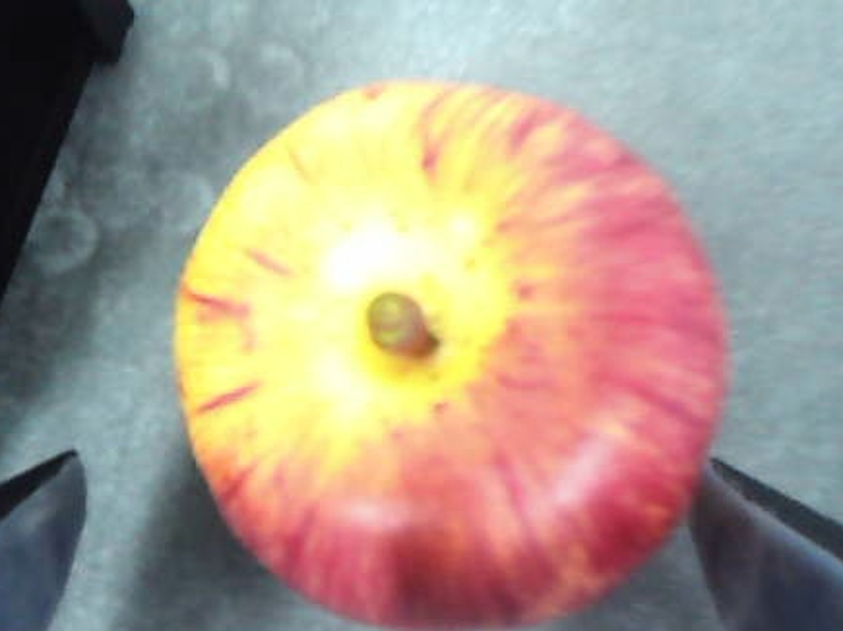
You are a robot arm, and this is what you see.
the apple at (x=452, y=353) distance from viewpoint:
9.9 cm
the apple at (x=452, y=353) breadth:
6.5 cm
